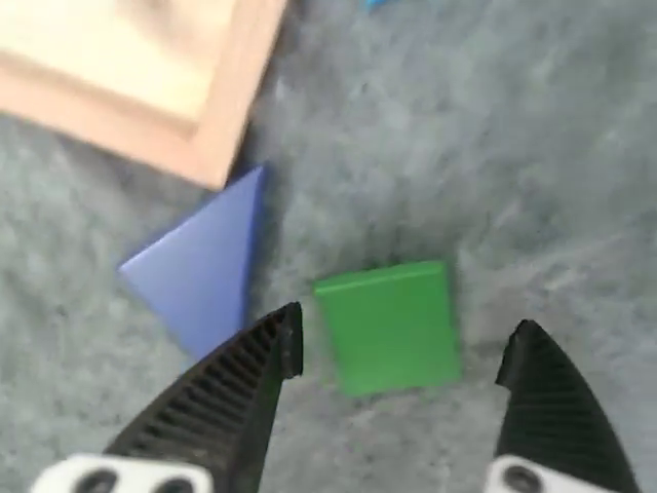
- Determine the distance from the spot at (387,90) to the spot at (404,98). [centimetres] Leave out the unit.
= 0.5
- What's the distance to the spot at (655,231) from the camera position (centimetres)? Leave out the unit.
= 13.3
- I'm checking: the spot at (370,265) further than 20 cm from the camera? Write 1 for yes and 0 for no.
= 0
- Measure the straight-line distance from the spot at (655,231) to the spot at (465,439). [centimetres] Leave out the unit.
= 8.6
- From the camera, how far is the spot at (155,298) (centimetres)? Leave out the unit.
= 12.6
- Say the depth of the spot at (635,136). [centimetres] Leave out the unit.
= 12.4
